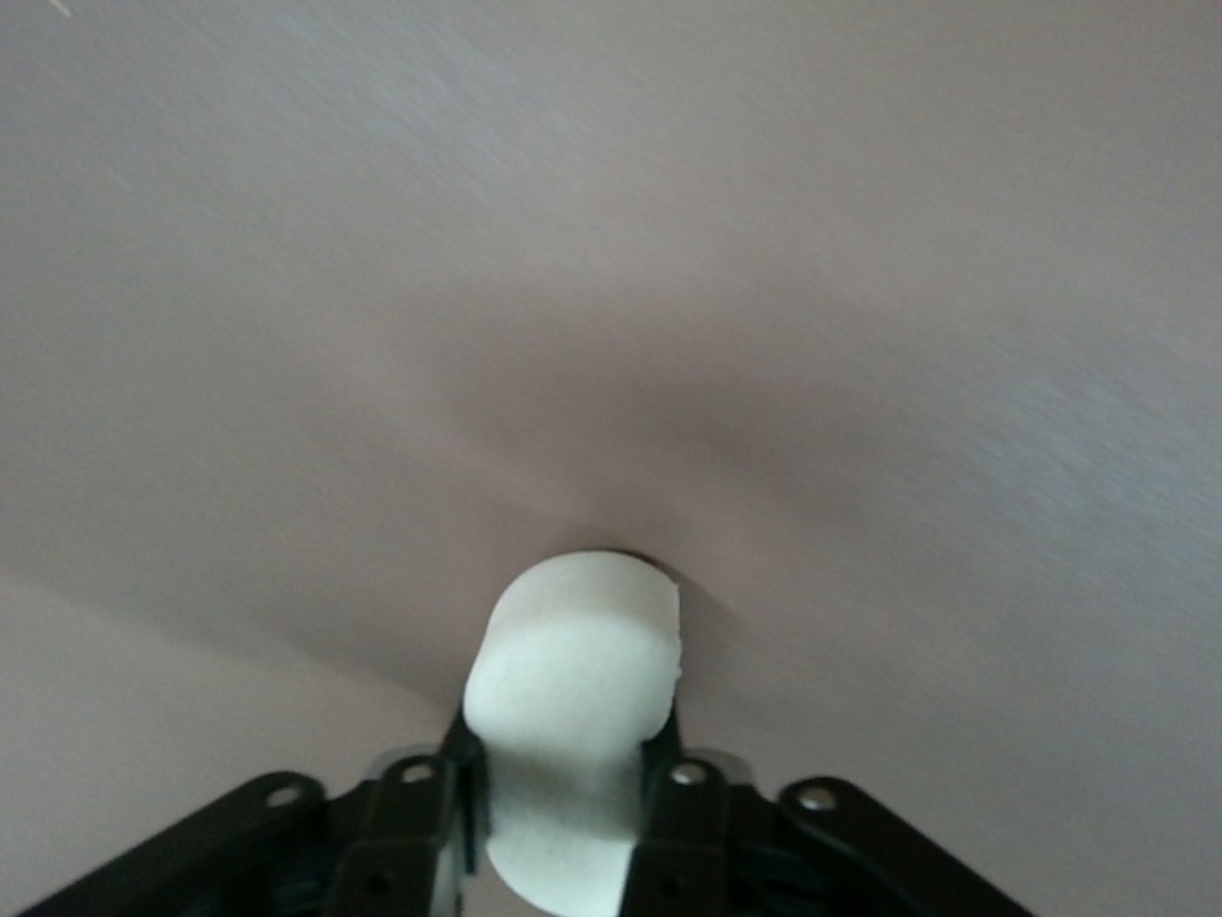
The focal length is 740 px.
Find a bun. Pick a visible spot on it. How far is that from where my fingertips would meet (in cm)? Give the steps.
Where the fingertips would meet: pixel (570, 746), depth ≈ 16.4 cm
Bun: pixel (573, 734), depth ≈ 12.7 cm
Ahead = object depth − fingertip depth = 12.7 − 16.4 = -3.7 cm
Right of the fingertips ≈ 0.3 cm
Down from the fingertips ≈ -1.6 cm
Distance = √(ahead² + right² + down²) = √((-3.7)² + 0.3² + (-1.6)²) = 4.0 cm
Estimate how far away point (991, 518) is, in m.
0.145
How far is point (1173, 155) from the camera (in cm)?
12.6
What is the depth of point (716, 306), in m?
0.137
